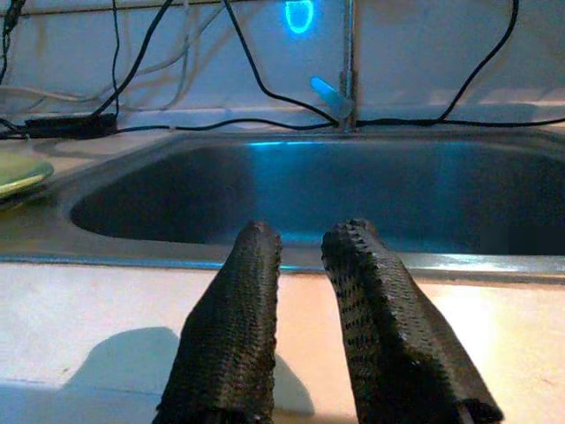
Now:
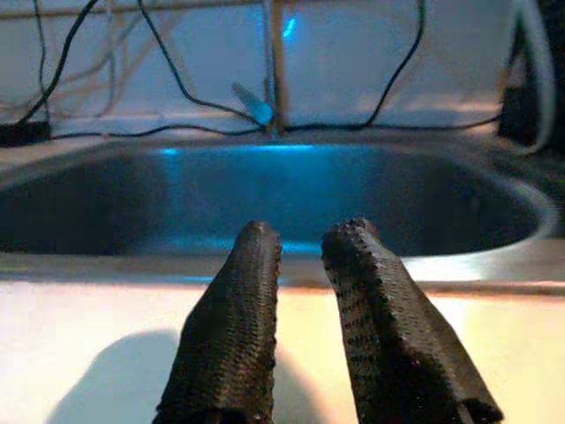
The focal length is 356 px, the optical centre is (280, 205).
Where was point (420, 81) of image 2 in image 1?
[499, 77]
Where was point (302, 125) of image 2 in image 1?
[374, 120]
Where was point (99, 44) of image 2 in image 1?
[173, 37]
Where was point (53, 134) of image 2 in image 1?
[120, 127]
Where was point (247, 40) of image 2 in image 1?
[324, 33]
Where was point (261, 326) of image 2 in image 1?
on the gripper
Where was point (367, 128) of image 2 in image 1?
[439, 124]
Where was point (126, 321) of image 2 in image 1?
hidden
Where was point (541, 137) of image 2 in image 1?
out of view
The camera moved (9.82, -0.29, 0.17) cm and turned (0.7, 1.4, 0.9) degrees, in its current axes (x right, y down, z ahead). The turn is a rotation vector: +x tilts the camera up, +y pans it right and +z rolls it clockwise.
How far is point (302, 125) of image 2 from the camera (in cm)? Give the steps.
In image 1: (374, 120)
Lens distortion: small
Corrected for the turn = (374, 120) rotated by (-0.7, -1.4, -0.9) degrees = (363, 124)
Parallax in x = 363 - 302 = 61 px
Pixels from centre = 363 - 280 = 83 px
Depth = (focal length * move right - pixels from centre * move ahead) / parallax = (356 * 9.82 - 83 * 0.17) / 61 = (3495.92 - 14.11) / 61 = 3481.81 / 61 = 57.1 cm
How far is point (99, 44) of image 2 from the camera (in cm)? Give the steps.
In image 1: (173, 37)
Lens distortion: small
Corrected for the turn = (173, 37) rotated by (-0.7, -1.4, -0.9) degrees = (161, 43)
Parallax in x = 161 - 99 = 62 px
Pixels from centre = 161 - 280 = -119 px
Depth = (focal length * move right - pixels from centre * move ahead) / parallax = (356 * 9.82 - (-119) * 0.17) / 62 = (3495.92 - (-20.23)) / 62 = 3516.15 / 62 = 56.7 cm
